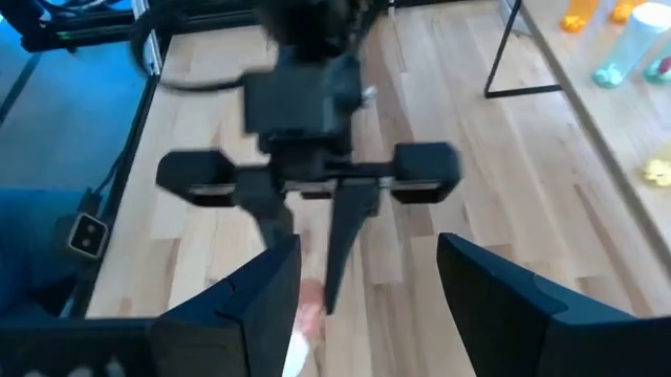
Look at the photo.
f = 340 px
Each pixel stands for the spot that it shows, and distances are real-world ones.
The direct distance between the point at x=344, y=302 and the point at x=235, y=111 works out to 0.33 metres.
The distance from the camera to the point at x=235, y=111 is 0.52 metres.
From the point at x=362, y=306 to the point at x=177, y=281 it is 0.21 metres.
Out of the point at x=173, y=218 and the point at x=362, y=306, closest to the camera is the point at x=362, y=306.
The point at x=276, y=308 appears at a camera distance of 0.08 metres.
